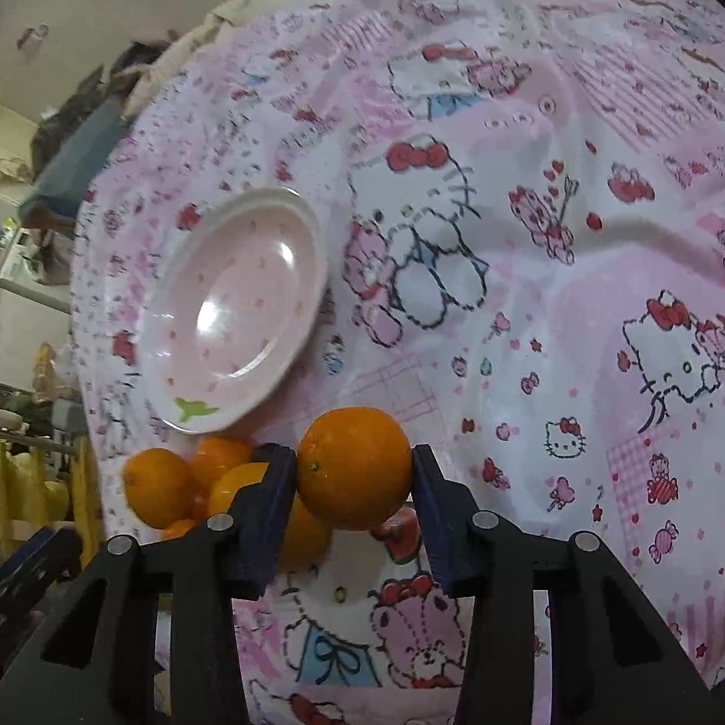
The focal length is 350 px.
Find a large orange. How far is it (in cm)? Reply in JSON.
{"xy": [355, 451], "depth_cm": 10.9}
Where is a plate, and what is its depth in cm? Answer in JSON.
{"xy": [229, 319], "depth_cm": 26.9}
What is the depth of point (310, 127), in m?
0.28
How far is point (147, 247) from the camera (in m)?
0.37
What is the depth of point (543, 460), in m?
0.12
